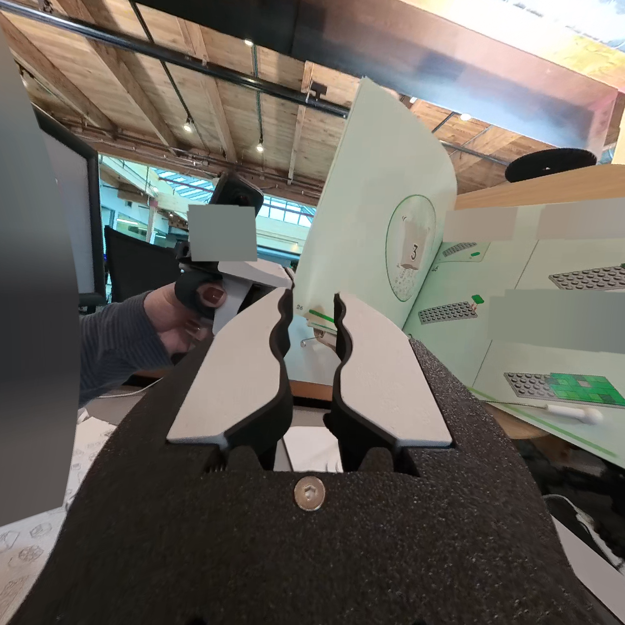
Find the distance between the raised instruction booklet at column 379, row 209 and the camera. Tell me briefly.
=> About 18.6 cm from the camera.
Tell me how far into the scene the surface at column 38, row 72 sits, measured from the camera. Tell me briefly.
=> Looks like 351.2 cm.
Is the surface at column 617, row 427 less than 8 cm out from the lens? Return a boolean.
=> false
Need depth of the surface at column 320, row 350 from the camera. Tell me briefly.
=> 80.3 cm from the camera.
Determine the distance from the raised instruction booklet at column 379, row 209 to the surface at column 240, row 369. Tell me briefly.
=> About 15.5 cm.
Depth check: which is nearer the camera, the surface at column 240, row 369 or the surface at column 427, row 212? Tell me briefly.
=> Looks like the surface at column 240, row 369.
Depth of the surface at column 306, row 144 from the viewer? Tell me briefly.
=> 457.7 cm, roughly.
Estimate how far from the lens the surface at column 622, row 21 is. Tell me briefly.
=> 138.2 cm or so.
